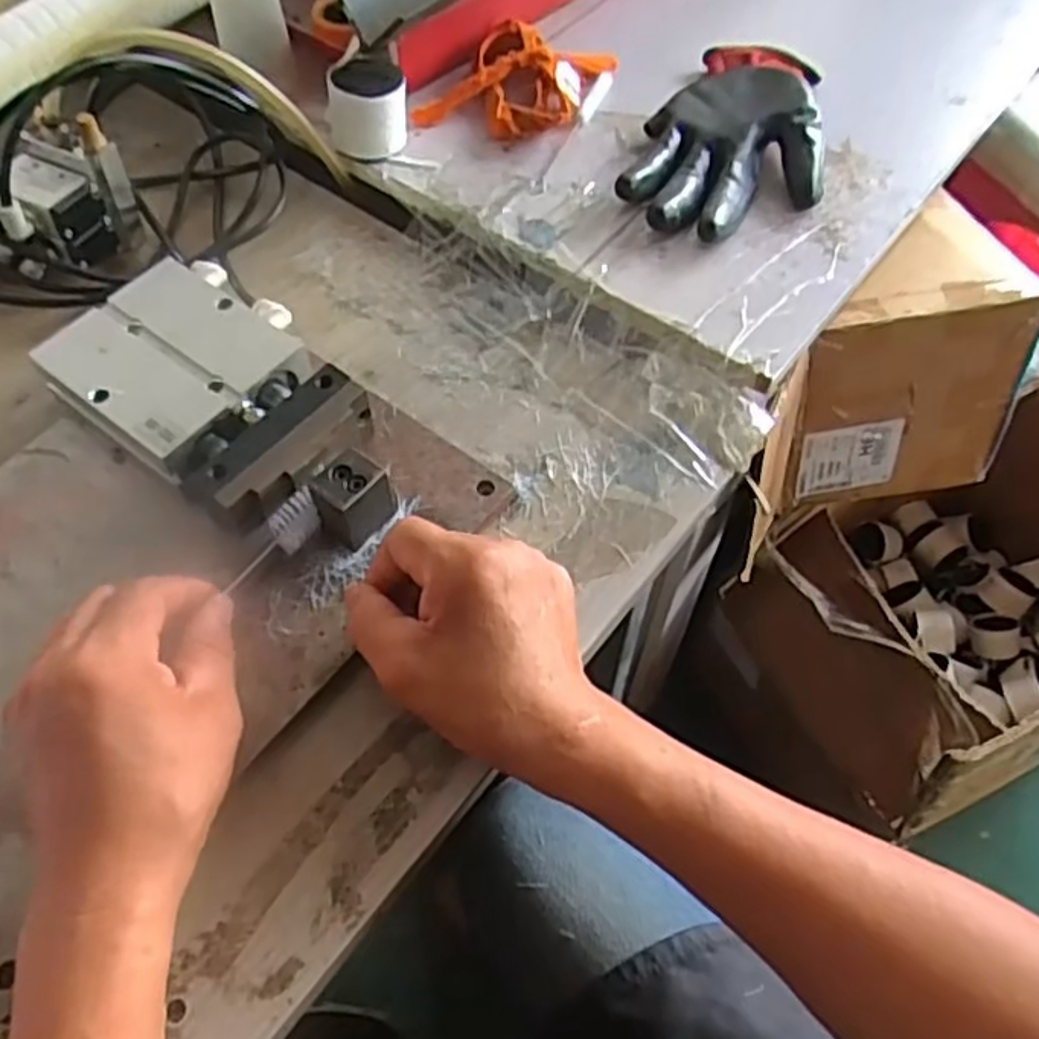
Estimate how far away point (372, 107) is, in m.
0.558
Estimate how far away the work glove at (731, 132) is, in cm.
58.7
